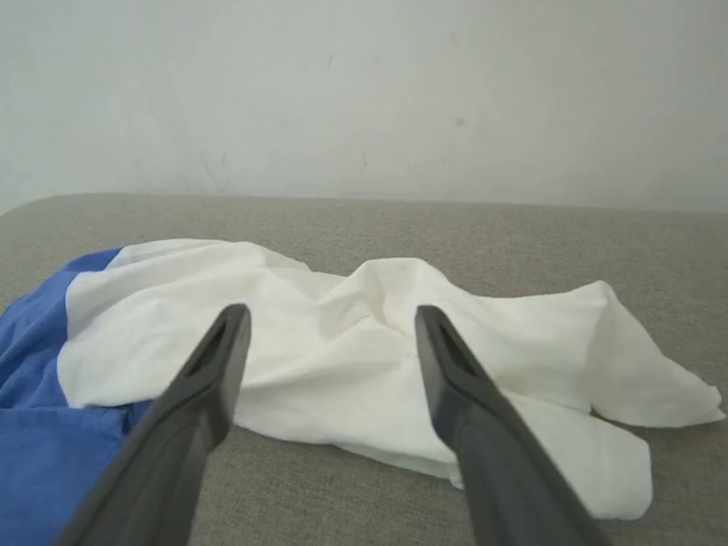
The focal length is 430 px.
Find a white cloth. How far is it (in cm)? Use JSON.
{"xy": [565, 350], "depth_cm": 17.8}
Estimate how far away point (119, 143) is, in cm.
72.2
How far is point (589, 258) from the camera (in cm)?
32.1
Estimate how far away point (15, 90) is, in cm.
73.0
